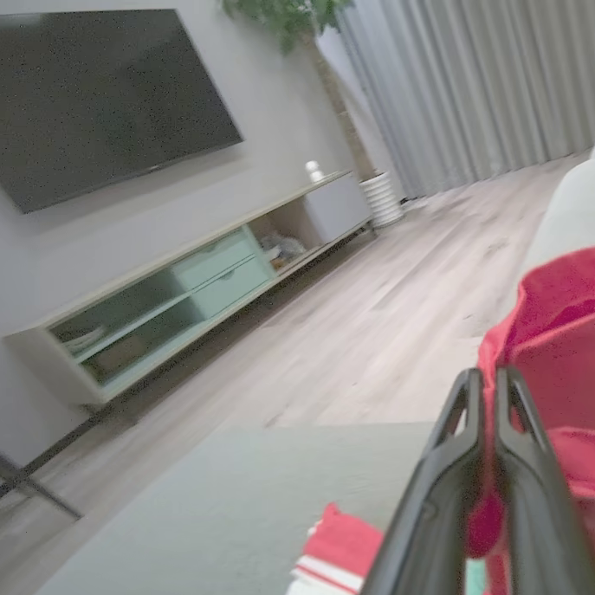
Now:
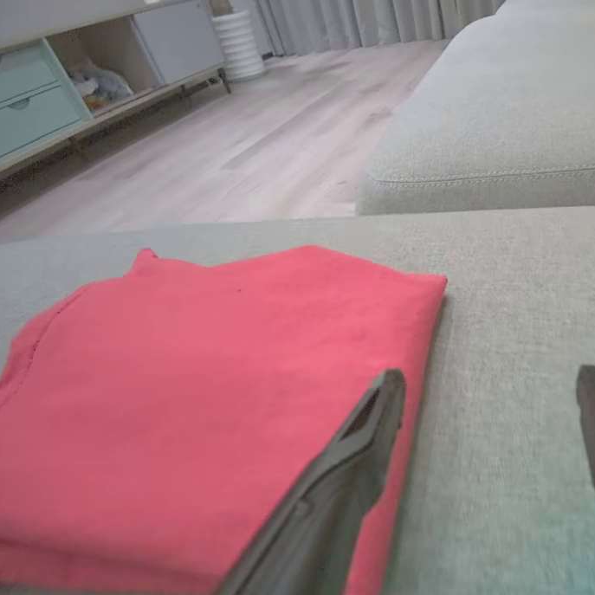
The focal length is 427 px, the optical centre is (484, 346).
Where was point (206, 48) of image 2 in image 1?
[357, 209]
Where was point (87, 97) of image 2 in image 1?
[272, 261]
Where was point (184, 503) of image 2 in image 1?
out of view
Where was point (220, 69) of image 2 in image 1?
[368, 221]
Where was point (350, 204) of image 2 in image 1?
[476, 339]
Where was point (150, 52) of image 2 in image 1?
[317, 219]
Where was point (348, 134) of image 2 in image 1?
[471, 268]
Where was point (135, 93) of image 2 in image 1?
[306, 252]
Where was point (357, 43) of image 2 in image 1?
[474, 178]
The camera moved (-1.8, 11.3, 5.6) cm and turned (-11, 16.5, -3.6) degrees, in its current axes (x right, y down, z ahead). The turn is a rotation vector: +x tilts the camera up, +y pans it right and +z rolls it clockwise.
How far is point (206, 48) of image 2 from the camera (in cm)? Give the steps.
In image 1: (357, 209)
Lens distortion: too large to triangulate
Estimated depth ≈ 229.9 cm
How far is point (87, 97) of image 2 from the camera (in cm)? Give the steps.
In image 1: (272, 261)
Lens distortion: too large to triangulate
Estimated depth ≈ 186.3 cm
